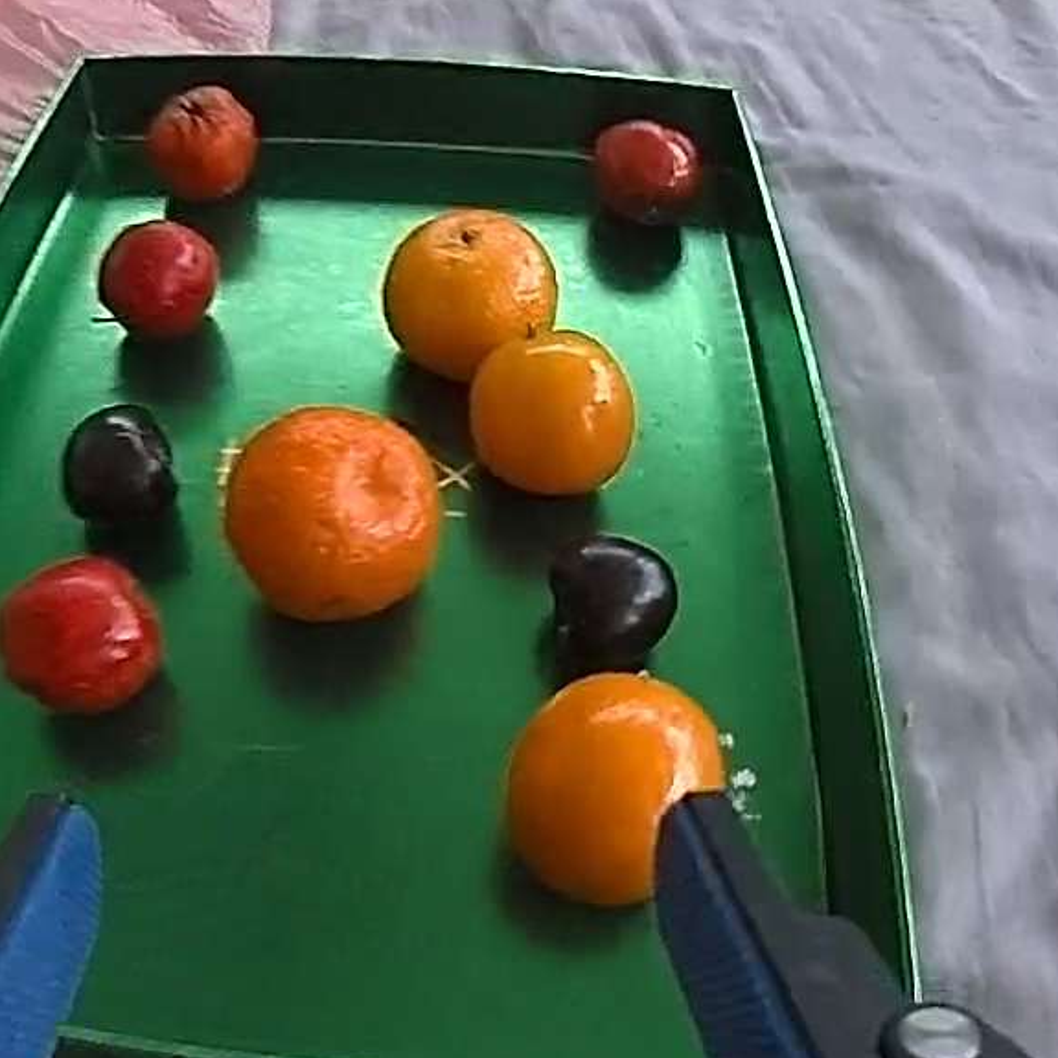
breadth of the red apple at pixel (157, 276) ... 1.2 in
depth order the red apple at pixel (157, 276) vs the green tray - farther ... the red apple
